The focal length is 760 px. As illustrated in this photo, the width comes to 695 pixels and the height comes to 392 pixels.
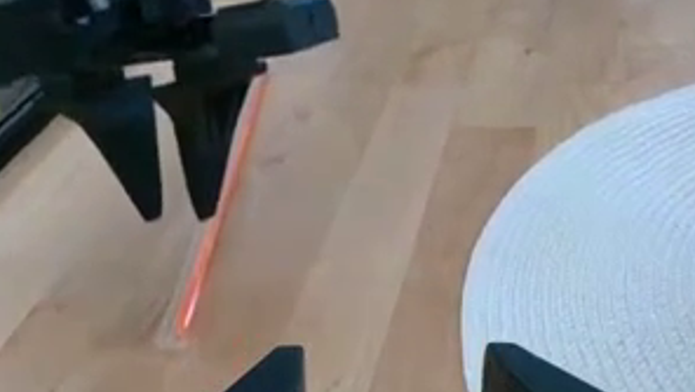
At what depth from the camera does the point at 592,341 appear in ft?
0.979

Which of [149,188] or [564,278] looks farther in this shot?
[149,188]

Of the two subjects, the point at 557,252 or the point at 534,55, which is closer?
the point at 557,252

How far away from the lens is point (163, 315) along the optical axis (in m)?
0.362

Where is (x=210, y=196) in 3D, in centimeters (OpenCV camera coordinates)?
(-6.8, 0.0, 37.2)

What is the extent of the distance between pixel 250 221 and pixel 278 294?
6.6 centimetres

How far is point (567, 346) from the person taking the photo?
0.979 ft

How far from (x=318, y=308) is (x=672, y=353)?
0.487 feet

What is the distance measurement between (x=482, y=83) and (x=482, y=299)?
0.197 meters

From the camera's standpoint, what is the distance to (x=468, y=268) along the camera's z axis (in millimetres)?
350

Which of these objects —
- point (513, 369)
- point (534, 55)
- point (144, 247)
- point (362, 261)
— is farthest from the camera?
point (534, 55)

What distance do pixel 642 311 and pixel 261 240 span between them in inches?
7.38

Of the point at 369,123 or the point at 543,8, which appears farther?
the point at 543,8

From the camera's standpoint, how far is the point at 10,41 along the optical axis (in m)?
0.288

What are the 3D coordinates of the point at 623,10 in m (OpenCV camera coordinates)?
(0.187, -0.125, 0.531)

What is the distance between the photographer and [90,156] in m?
0.510

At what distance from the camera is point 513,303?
0.323 meters

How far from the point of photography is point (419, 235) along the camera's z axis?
1.235 feet

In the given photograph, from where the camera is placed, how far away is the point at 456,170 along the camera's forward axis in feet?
1.364

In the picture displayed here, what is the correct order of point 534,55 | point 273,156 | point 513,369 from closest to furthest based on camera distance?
point 513,369
point 273,156
point 534,55

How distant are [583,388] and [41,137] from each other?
0.528 metres

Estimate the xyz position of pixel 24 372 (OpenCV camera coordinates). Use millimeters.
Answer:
(-152, 83, 349)

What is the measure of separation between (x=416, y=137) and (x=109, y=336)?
207mm
